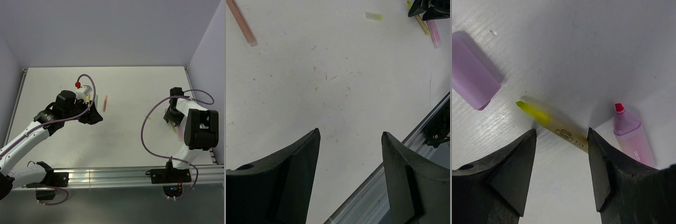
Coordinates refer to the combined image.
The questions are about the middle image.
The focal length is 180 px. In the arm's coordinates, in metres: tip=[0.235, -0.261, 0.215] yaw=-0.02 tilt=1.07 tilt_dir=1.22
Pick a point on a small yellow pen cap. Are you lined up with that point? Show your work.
Small yellow pen cap: pixel (374, 16)
Spot straight below the gripper: (297, 132)
Gap right in the picture ≈ 0.155 m
Gap up in the picture ≈ 0.265 m
Picture right, in the arm's axes = (cos(yaw), sin(yaw)) = (cos(-0.02), sin(-0.02)) = (1.000, -0.020)
Picture up, in the arm's axes = (-sin(yaw), cos(yaw)) = (0.020, 1.000)
Move = gap right * picture right + gap up * picture up = 0.155 * (1.000, -0.020) + 0.265 * (0.020, 1.000) = (0.160, 0.262) m
Goal = tip + move = (0.235, -0.261) + (0.160, 0.262) = (0.395, 0.001) m
Distance to move = sqrt(0.160^2 + 0.262^2) = 0.307 m
Lined up (within 0.02 m)? 0.307 >= 0.02, so no
